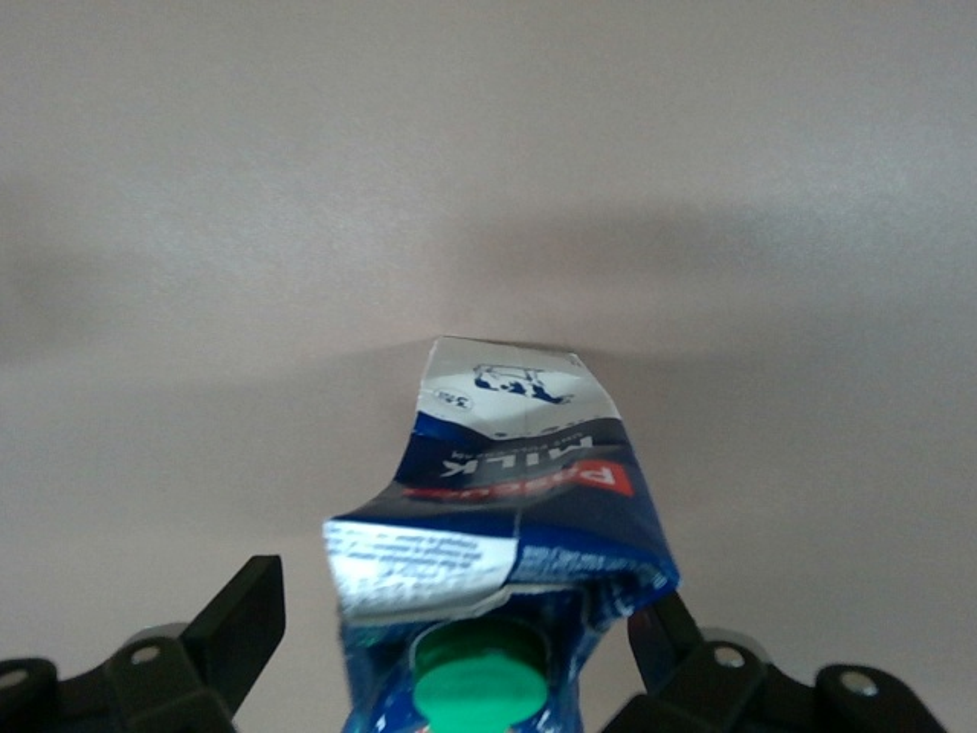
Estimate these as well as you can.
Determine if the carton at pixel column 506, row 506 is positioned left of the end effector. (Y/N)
N.
